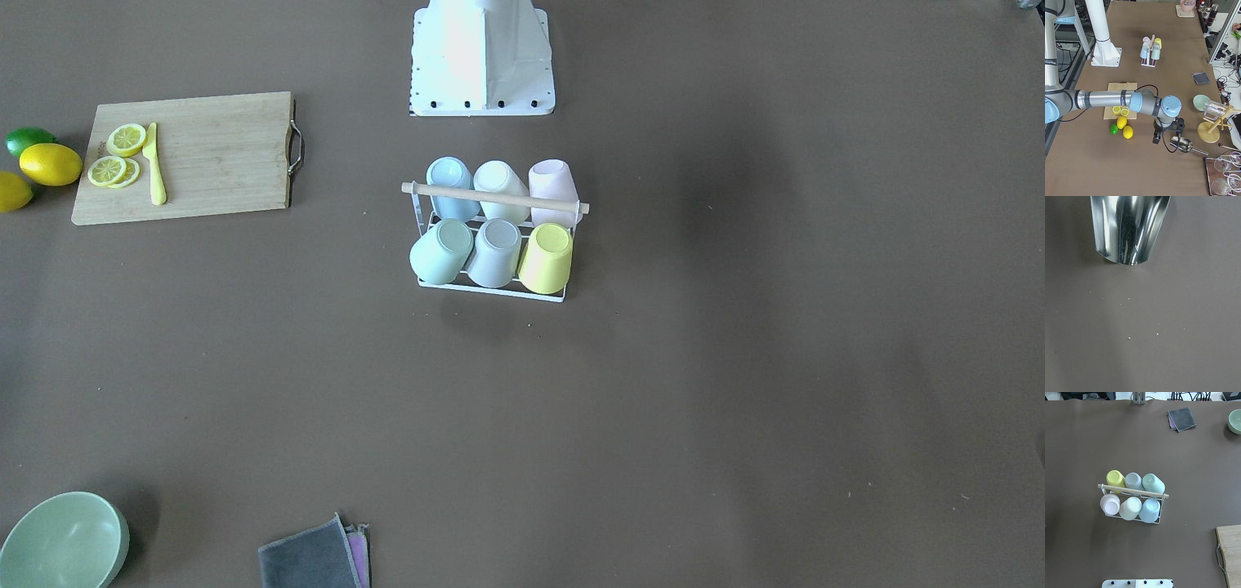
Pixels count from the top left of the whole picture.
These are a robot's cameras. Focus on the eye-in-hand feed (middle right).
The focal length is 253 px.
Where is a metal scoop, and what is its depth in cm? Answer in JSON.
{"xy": [1129, 212], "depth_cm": 31.3}
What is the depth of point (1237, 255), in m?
0.338
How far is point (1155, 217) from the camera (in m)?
0.309
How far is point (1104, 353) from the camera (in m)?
0.357
